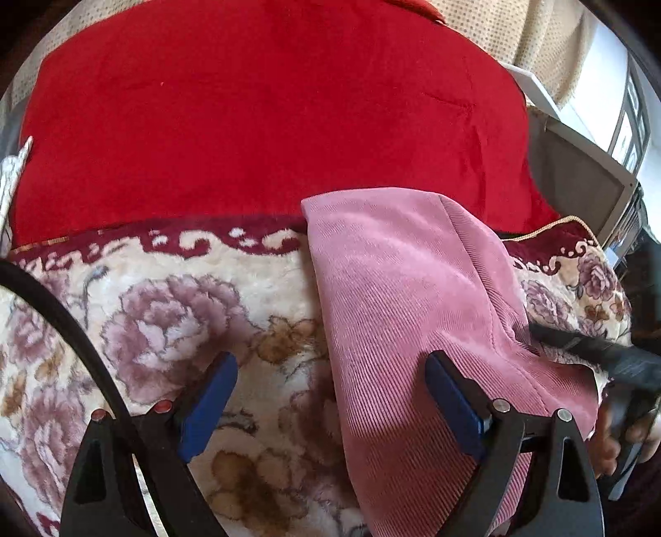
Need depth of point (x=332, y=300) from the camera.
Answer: Approx. 16.0cm
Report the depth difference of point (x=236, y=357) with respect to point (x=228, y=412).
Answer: Approx. 2.9cm
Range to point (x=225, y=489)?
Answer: Approx. 11.1cm
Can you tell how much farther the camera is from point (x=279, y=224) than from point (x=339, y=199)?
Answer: Approx. 7.8cm
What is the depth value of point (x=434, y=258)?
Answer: Approx. 16.9cm
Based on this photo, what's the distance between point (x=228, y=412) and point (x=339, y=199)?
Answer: Approx. 19.6cm
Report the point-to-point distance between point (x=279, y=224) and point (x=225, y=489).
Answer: Approx. 27.6cm
